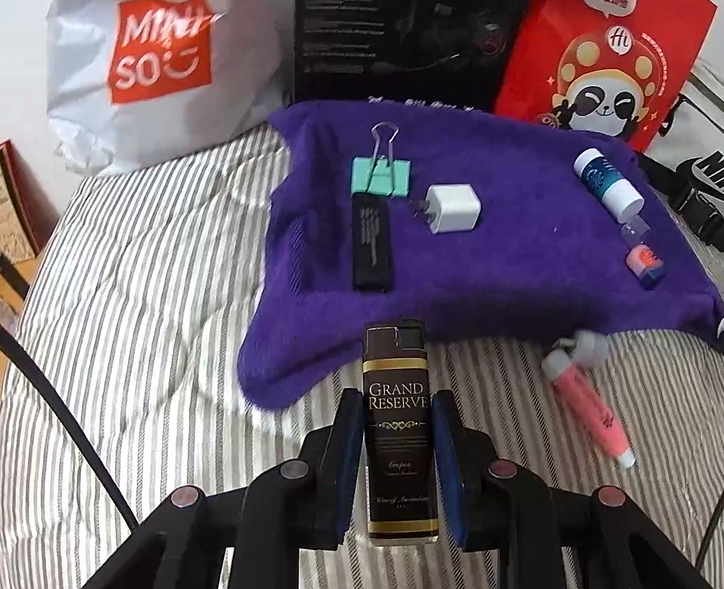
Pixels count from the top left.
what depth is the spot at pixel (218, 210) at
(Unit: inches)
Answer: I'd estimate 10.0 in.
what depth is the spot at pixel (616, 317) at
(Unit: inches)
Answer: I'd estimate 7.5 in.
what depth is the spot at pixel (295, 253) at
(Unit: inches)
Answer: I'd estimate 7.3 in.
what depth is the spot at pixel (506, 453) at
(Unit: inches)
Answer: I'd estimate 6.5 in.
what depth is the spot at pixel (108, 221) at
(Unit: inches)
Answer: I'd estimate 9.7 in.
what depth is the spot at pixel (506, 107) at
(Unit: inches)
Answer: I'd estimate 12.6 in.
